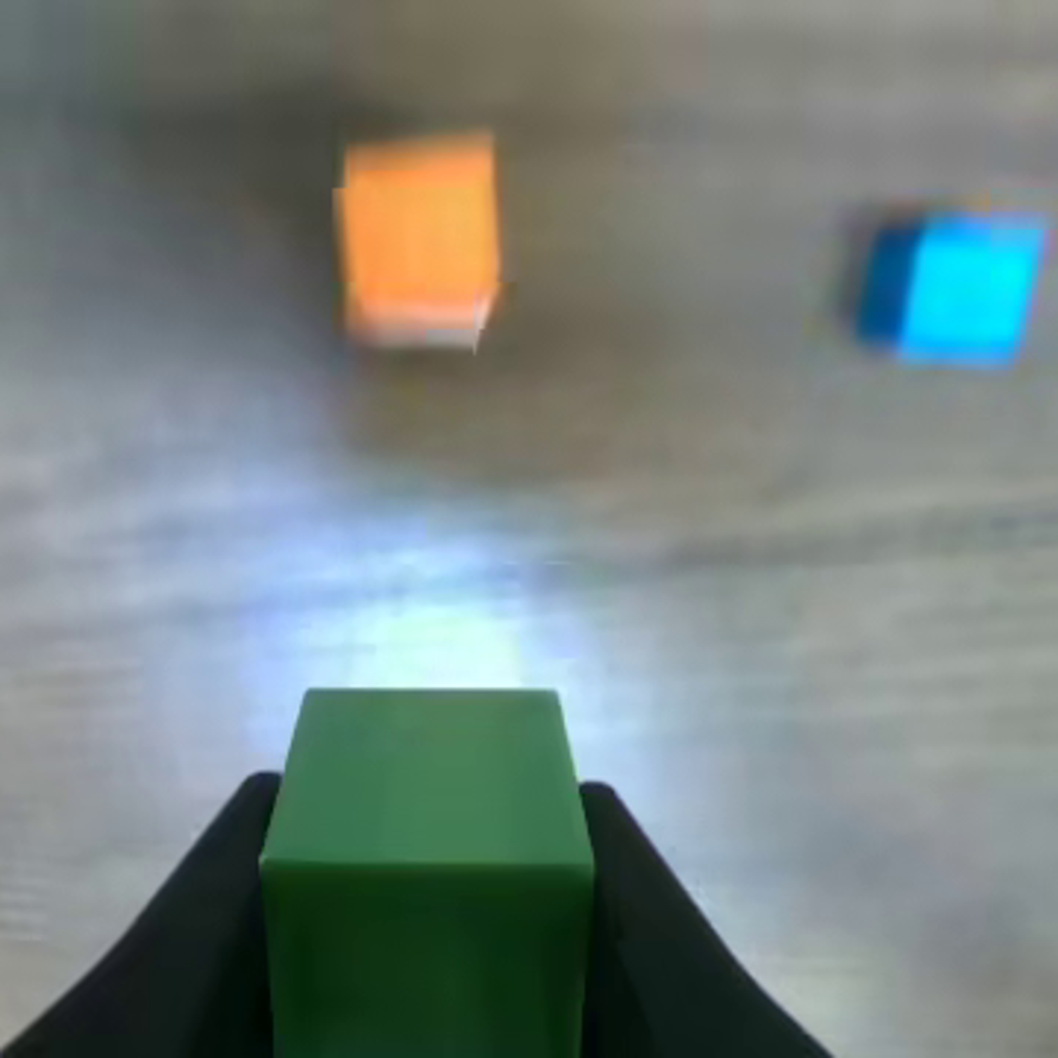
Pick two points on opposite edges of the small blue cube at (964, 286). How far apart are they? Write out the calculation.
Real span ~ 4.0 cm
Edges: (854, 278), (1032, 292)
Span in the image = sqrt((1032 - 854)**2 + (292 - 278)**2) = 179 px
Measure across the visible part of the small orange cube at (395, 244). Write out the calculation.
Real span ~ 3.2 cm
Edges: (339, 248), (501, 237)
Span in the image = sqrt((501 - 339)**2 + (248 - 237)**2) = 162 px
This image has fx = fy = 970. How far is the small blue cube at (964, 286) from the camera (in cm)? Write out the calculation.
Distance from the camera = focal length * real span / span in the image = 970 * 4.0 / 179 = 21.7 cm
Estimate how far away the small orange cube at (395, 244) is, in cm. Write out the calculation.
Distance from the camera = focal length * real span / span in the image = 970 * 3.2 / 162 = 19.2 cm
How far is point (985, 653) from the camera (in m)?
0.257
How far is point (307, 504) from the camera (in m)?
0.257
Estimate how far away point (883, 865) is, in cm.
27.2
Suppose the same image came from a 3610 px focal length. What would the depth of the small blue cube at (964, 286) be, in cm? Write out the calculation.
Distance from the camera = focal length * real span / span in the image = 3610 * 4.0 / 179 = 80.7 cm
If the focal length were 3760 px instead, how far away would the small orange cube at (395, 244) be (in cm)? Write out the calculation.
Distance from the camera = focal length * real span / span in the image = 3760 * 3.2 / 162 = 74.3 cm
